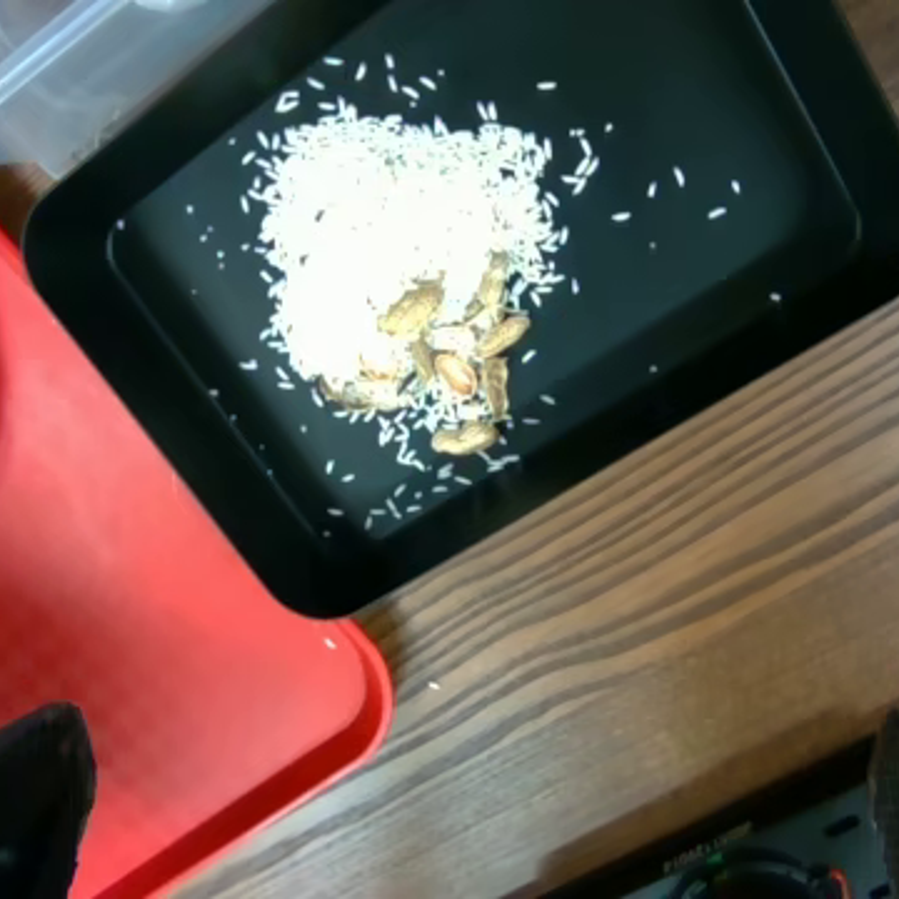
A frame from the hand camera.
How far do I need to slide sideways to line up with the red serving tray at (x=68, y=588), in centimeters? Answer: Something like 18.8 cm left.
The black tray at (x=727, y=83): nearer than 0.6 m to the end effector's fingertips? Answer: yes
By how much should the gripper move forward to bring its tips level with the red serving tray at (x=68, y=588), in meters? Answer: 0.233 m more.
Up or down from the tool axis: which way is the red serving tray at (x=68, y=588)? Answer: You'd move down.
